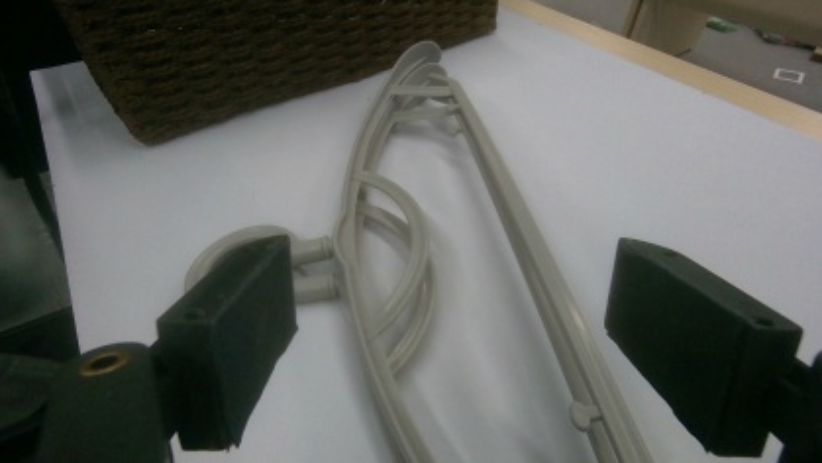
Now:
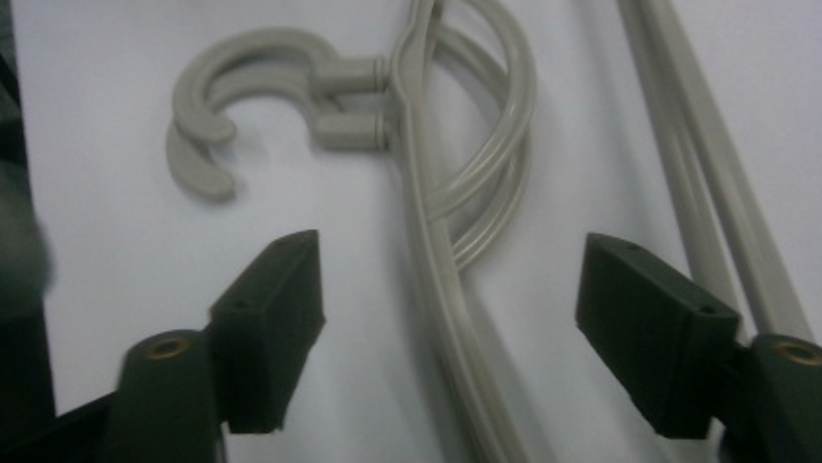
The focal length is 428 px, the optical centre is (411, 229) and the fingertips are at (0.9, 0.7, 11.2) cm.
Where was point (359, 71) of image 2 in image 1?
[313, 247]
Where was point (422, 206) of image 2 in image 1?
[362, 331]
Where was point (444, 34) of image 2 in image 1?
[369, 210]
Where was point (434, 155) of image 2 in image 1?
[370, 294]
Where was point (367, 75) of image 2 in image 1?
[318, 249]
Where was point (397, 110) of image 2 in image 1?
[340, 269]
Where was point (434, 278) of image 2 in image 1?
[374, 378]
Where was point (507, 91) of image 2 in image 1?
[410, 236]
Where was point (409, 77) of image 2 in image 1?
[345, 245]
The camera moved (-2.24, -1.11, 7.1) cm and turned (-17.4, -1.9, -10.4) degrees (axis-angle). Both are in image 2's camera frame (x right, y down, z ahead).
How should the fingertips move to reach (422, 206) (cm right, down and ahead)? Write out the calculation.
Match in image 1: (362, 331)
Lens distortion: small
Without the rotation = (362, 331) rotated by (17.4, 1.9, 10.4) degrees = (372, 191)
Disparity in x = 372 − 422 = -50 px
Pixels from centre = 372 − 411 = -39 px
Depth = (focal length × move right − pixels from centre × move ahead) / disparity = (428 × (-2.24) − (-39) × 7.1) / (-50) = (-958.72 − (-276.9)) / (-50) = -681.82 / (-50) = 13.6 cm
Right of the camera = (x − centre x) × depth / focal length = (422 − 411) × 13.6 / 428 = 0.3 cm
Down from the camera = (y − centre y) × depth / focal length = (206 − 229) × 13.6 / 428 = -0.7 cm
From the fingertips = (right, down, depth) − fingertips = (0.3, -0.7, 13.6) − (0.9, 0.7, 11.2) = (-0.6, -1.4, 2.4) cm
If I closed now, would that point be between the fingertips? no
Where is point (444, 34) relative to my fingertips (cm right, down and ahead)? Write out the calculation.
Match in image 1: (369, 210)
Lens distortion: small
Without the rotation = (369, 210) rotated by (17.4, 1.9, 10.4) degrees = (398, 68)
Disparity in x = 398 − 444 = -46 px
Pixels from centre = 398 − 411 = -13 px
Depth = (focal length × move right − pixels from centre × move ahead) / disparity = (428 × (-2.24) − (-13) × 7.1) / (-46) = (-958.72 − (-92.3)) / (-46) = -866.42 / (-46) = 18.8 cm
Right of the camera = (x − centre x) × depth / focal length = (444 − 411) × 18.8 / 428 = 1.4 cm
Down from the camera = (y − centre y) × depth / focal length = (34 − 229) × 18.8 / 428 = -8.6 cm
From the fingertips = (right, down, depth) − fingertips = (1.4, -8.6, 18.8) − (0.9, 0.7, 11.2) = (0.5, -9.3, 7.6) cm
If I closed now, would that point be between the fingertips? no
